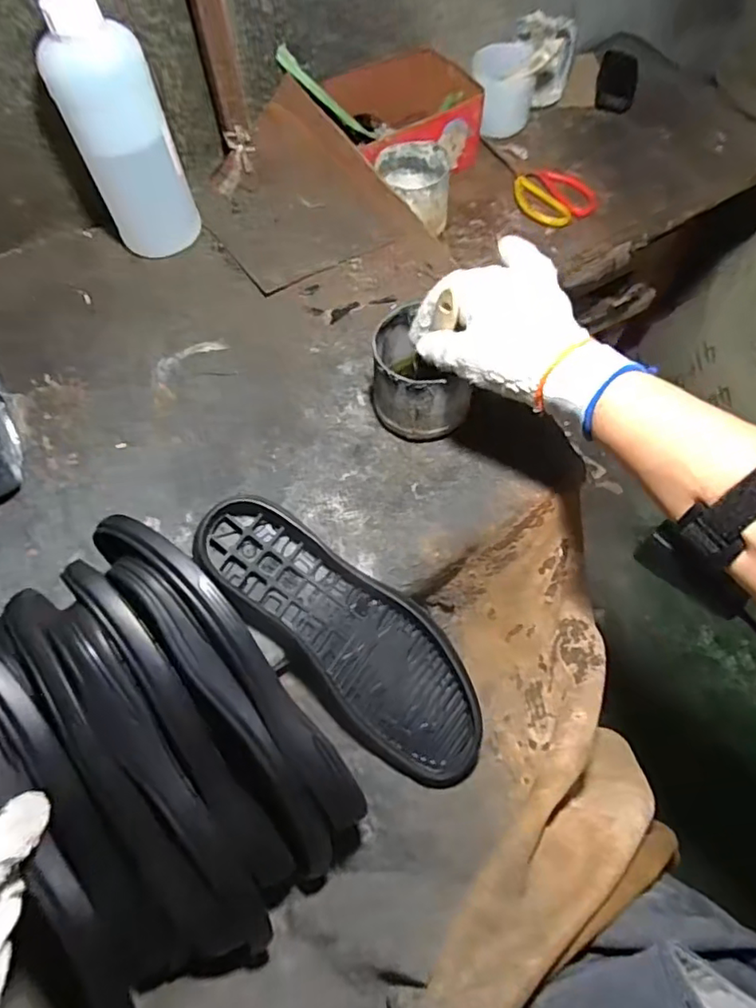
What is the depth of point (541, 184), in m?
0.75
